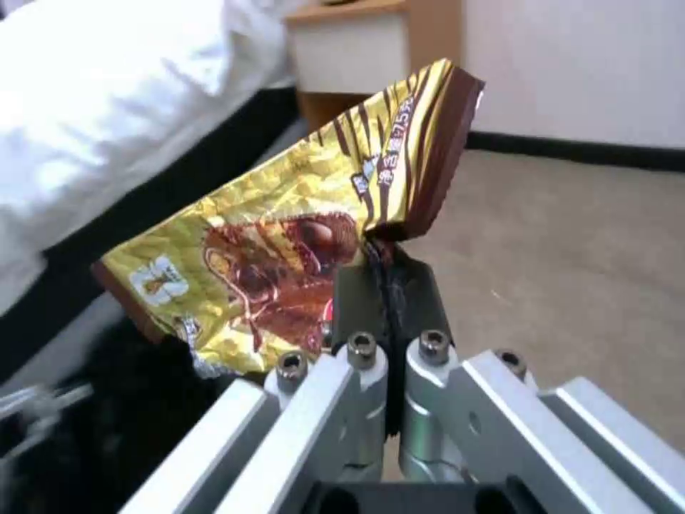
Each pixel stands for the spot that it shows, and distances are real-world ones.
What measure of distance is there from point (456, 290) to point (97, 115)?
813 millimetres

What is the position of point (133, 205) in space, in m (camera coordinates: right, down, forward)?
(-0.483, -0.090, 0.797)

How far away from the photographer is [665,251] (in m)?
0.752

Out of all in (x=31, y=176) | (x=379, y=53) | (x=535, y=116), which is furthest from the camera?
(x=535, y=116)

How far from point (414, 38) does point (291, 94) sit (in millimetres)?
452

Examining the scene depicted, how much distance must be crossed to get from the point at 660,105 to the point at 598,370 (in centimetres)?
58.0

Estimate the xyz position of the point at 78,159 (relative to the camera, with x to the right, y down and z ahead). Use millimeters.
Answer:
(-519, -144, 678)

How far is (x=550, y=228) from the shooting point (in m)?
0.874

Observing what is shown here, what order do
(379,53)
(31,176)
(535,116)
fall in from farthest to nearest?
1. (535,116)
2. (379,53)
3. (31,176)

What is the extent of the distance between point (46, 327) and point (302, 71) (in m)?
0.773

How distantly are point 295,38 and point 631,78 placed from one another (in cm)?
86.2

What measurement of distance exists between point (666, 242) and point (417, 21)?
2.194 feet

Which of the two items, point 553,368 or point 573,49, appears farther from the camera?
point 573,49

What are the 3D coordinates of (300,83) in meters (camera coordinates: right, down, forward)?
(-0.131, -0.393, 1.045)

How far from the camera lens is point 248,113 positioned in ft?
3.279

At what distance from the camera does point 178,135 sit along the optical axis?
0.824m

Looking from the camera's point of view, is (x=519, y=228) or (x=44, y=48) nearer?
(x=44, y=48)

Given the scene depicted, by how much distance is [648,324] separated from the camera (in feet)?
2.172

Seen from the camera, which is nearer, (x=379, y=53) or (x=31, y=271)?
(x=31, y=271)

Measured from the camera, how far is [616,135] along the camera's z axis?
93.1 centimetres

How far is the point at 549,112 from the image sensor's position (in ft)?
3.270

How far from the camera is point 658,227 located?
79.5 cm

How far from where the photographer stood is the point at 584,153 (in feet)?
3.247
